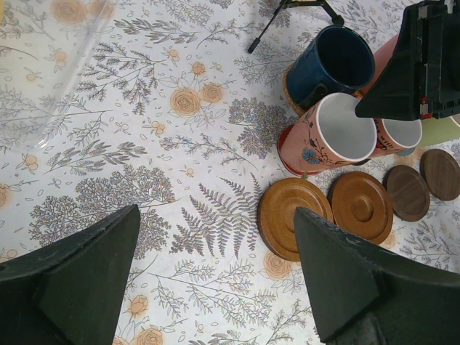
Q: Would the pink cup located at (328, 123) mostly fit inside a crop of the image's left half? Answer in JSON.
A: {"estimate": "no"}
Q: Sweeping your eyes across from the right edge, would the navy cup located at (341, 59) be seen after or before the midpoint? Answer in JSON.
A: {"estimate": "before"}
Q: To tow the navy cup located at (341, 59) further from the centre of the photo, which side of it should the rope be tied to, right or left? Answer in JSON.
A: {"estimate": "right"}
